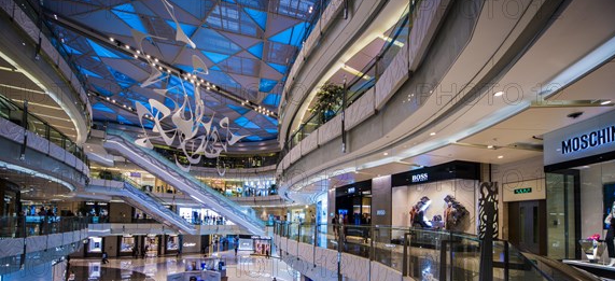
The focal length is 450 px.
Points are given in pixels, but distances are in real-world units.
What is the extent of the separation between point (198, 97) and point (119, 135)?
40.8ft

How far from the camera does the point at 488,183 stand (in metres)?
4.68

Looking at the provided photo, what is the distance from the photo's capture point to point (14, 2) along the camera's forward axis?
32.8 feet

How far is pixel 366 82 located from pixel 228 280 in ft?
69.5

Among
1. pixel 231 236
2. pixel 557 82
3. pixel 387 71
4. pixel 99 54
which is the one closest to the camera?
pixel 557 82

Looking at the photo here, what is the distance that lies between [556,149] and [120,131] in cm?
2440

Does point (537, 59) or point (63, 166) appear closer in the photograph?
point (537, 59)

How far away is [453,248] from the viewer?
15.2 feet

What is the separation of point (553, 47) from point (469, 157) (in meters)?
8.58

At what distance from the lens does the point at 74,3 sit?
17909mm

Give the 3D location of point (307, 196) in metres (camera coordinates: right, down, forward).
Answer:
(0.00, 3.60, 29.07)

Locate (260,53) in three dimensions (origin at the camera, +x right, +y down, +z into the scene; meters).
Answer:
(-2.29, -4.22, 21.91)

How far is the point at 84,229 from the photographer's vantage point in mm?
21385

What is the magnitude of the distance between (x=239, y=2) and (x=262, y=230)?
15178 mm

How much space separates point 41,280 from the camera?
61.9 feet

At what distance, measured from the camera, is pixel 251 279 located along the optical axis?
2793 centimetres

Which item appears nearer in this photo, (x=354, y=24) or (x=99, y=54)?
(x=354, y=24)

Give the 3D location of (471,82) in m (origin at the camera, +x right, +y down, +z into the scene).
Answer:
(2.09, -0.74, 5.80)

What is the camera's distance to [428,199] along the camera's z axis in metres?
15.9

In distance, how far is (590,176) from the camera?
29.3 ft

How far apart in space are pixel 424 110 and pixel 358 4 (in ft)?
13.1

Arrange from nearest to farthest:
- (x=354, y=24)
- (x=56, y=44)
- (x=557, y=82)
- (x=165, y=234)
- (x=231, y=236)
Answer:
(x=557, y=82) → (x=354, y=24) → (x=56, y=44) → (x=165, y=234) → (x=231, y=236)

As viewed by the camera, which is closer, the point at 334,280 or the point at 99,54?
the point at 334,280
